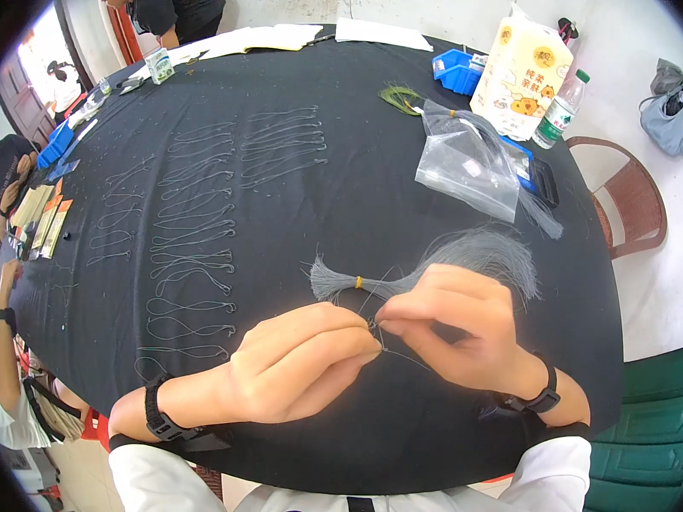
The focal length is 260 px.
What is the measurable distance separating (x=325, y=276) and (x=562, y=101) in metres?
0.562

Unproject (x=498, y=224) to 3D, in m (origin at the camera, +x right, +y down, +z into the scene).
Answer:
(0.232, -0.048, 0.338)

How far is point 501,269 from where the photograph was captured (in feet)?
1.017

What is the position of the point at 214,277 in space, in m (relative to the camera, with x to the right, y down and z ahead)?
(-0.153, 0.025, 0.289)

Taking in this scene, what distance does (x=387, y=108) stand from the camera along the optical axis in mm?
427

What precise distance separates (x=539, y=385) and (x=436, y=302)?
0.161 meters

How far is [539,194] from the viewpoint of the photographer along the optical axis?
35.4cm

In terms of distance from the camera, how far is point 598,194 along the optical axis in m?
0.664

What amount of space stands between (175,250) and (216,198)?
0.094 m

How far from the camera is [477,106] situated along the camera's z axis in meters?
0.413

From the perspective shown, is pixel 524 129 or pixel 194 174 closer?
pixel 194 174

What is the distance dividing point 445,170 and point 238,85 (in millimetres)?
466

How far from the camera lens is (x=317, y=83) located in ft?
1.483

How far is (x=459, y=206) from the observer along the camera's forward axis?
348 millimetres

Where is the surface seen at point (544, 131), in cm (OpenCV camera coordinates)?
(42.7, -27.2, 38.6)

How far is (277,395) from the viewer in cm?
11.9

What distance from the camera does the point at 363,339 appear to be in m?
0.123

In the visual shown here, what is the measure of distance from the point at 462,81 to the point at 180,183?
58.1 centimetres

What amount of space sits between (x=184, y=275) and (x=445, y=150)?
38.7 centimetres
